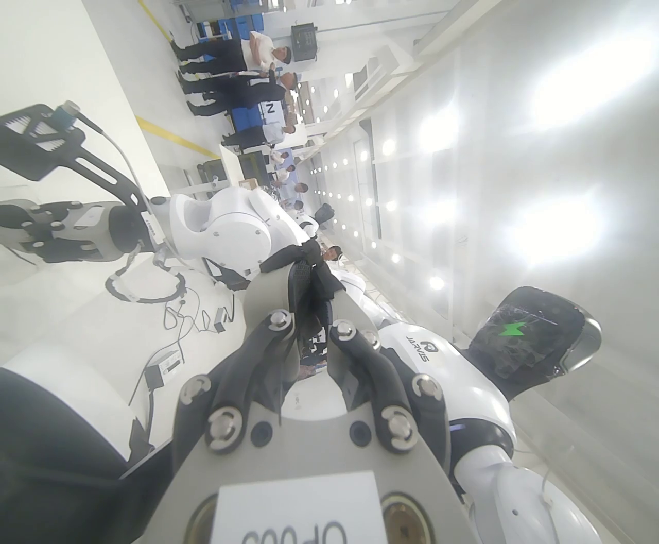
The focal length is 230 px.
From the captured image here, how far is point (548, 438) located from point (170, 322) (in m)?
5.72

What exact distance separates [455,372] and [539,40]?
16.517 feet

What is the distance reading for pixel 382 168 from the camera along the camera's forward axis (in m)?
6.16

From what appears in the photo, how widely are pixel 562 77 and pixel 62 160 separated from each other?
5.00 metres

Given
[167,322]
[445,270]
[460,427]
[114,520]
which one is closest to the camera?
[460,427]

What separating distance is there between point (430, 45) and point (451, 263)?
413.6 centimetres

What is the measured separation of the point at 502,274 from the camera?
13.239 ft

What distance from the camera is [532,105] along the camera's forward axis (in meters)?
3.27

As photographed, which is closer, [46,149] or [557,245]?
[46,149]

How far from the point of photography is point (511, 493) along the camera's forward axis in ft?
1.03

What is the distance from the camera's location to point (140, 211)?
0.24m

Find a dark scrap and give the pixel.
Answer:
(287, 256)

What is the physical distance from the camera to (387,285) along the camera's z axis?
22.562ft

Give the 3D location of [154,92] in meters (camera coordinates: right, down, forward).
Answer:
(-1.685, -1.846, 2.383)

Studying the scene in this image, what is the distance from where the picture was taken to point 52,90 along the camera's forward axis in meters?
0.39

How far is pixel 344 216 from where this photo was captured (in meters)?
7.82

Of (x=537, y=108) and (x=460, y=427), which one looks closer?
(x=460, y=427)

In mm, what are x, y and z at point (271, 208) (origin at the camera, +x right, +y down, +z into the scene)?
(-57, -76, 284)
